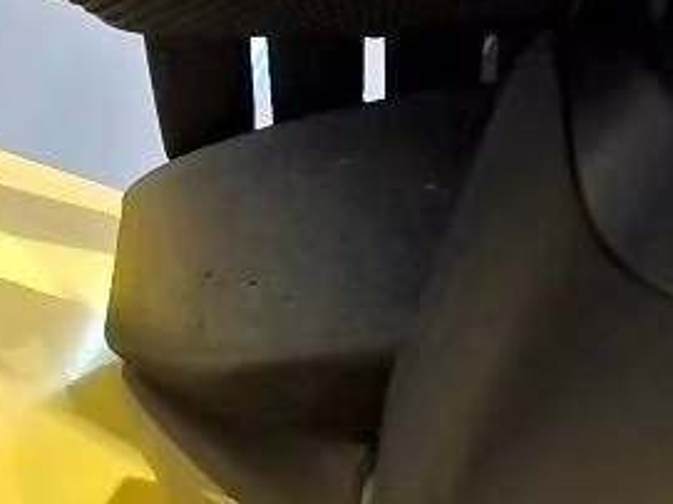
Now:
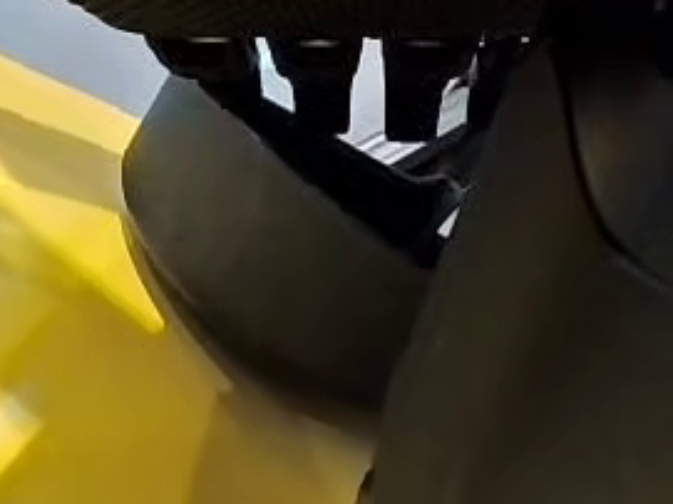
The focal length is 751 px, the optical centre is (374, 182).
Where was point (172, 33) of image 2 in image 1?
on the gripper
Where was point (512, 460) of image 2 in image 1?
on the gripper
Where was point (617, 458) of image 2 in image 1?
on the gripper
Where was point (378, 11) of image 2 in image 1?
on the gripper
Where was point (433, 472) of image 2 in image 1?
on the gripper
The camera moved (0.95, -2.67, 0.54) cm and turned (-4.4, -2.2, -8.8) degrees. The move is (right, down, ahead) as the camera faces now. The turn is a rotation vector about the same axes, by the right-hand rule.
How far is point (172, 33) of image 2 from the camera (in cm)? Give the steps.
In image 1: it moves with the camera, so can't triangulate
Depth ≈ 9.2 cm
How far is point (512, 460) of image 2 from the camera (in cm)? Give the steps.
In image 1: it moves with the camera, so can't triangulate
Depth ≈ 6.9 cm
